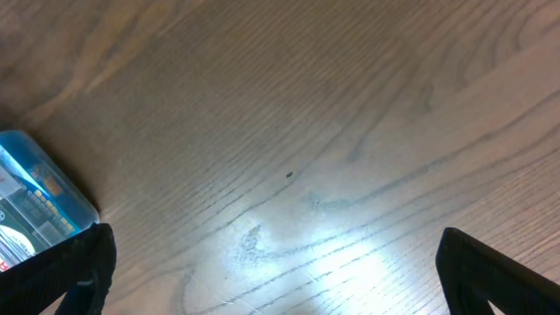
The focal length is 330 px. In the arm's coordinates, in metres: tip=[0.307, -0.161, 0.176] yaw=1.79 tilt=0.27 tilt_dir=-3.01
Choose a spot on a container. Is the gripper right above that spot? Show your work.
Container: pixel (24, 209)
Spot straight below the gripper: (271, 138)
Gap right in the image ≈ -0.186 m
Gap up in the image ≈ -0.048 m
Image right, in the arm's axes = (cos(yaw), sin(yaw)) = (cos(1.79), sin(1.79)) = (-0.217, 0.976)
Image up, in the arm's axes = (-sin(yaw), cos(yaw)) = (-0.976, -0.217)
Move = gap right × image right + gap up × image up = -0.186 × (-0.217, 0.976) + (-0.048) × (-0.976, -0.217) = (0.087, -0.171) m
Target = tip + move = (0.307, -0.161) + (0.087, -0.171) = (0.394, -0.332) m
Length of the move = √(0.087² + (-0.171)²) = 0.192 m
Lined up (within 0.02 m)? 0.192 ≥ 0.02, so no
